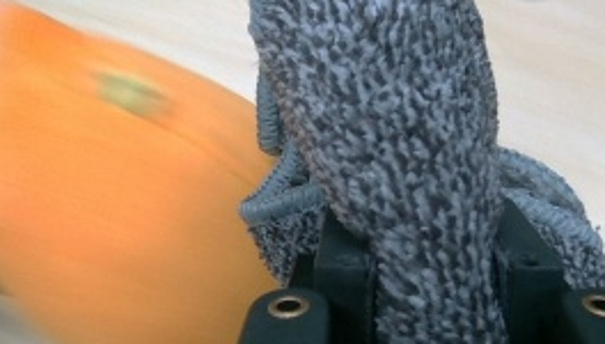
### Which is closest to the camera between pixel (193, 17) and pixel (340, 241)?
pixel (340, 241)

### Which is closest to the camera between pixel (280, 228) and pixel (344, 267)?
pixel (344, 267)

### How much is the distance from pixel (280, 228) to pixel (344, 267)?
about 2.5 centimetres

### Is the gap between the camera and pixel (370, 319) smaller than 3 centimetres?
no

